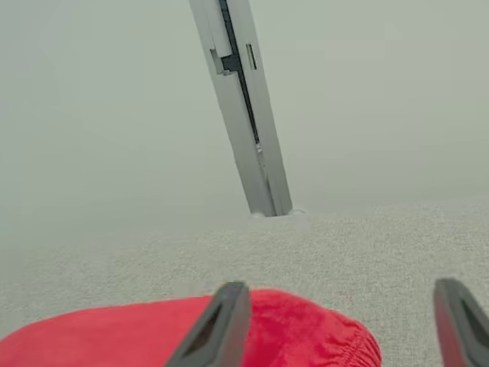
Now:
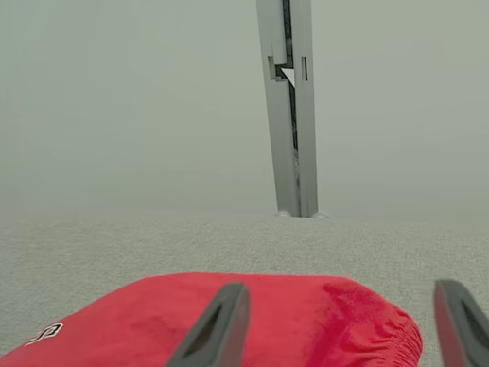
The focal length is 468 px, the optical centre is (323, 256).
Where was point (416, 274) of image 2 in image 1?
[387, 264]
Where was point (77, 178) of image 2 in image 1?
[38, 210]
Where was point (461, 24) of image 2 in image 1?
out of view
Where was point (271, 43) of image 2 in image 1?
[212, 35]
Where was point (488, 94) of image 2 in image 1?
[453, 53]
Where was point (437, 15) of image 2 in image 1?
out of view
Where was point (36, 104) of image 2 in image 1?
out of view
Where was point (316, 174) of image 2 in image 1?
[284, 168]
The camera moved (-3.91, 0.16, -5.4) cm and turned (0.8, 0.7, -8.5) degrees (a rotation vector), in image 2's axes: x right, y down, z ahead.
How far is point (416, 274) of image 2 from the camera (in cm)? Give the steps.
Same point in image 1: (387, 264)
Lens distortion: small
With the camera's turn undone = (387, 264) rotated by (-0.8, -0.7, 8.5) degrees = (379, 279)
Disparity in x = 379 - 416 = -37 px
Pixels from centre = 379 - 323 = 56 px
Depth = (focal length * move right - pixels from centre * move ahead) / disparity = (468 * (-3.91) - 56 * (-5.4)) / (-37) = (-1829.88 - (-302.4)) / (-37) = -1527.48 / (-37) = 41.3 cm
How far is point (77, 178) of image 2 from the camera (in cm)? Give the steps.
Same point in image 1: (38, 210)
Lens distortion: small
With the camera's turn undone = (38, 210) rotated by (-0.8, -0.7, 8.5) degrees = (40, 174)
Disparity in x = 40 - 77 = -37 px
Pixels from centre = 40 - 323 = -283 px
Depth = (focal length * move right - pixels from centre * move ahead) / disparity = (468 * (-3.91) - (-283) * (-5.4)) / (-37) = (-1829.88 - 1528.2) / (-37) = -3358.08 / (-37) = 90.8 cm
